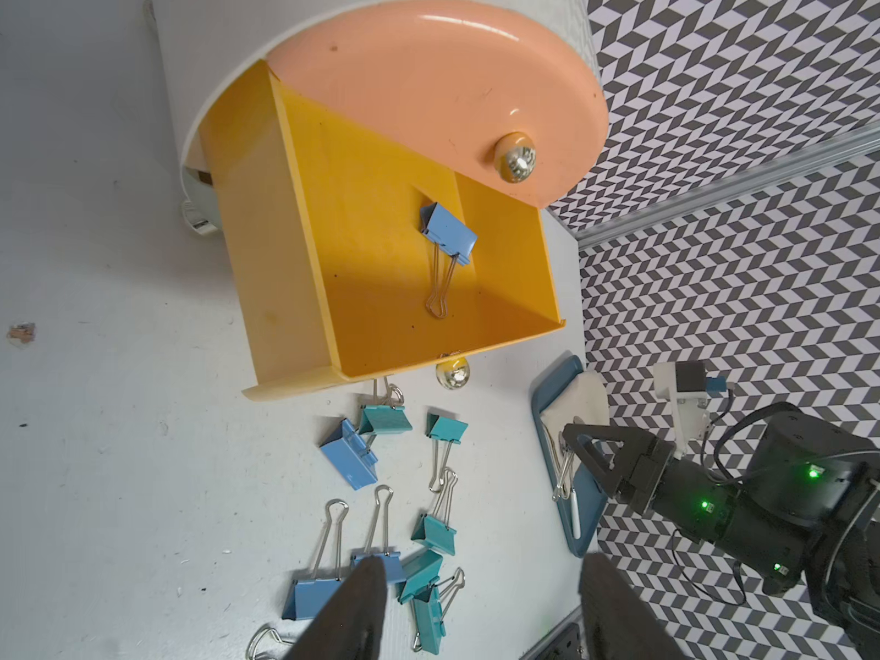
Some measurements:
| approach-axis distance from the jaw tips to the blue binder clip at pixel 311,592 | 0.112 m |
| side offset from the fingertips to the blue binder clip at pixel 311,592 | left 0.118 m |
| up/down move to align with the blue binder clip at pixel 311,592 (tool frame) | down 0.192 m |
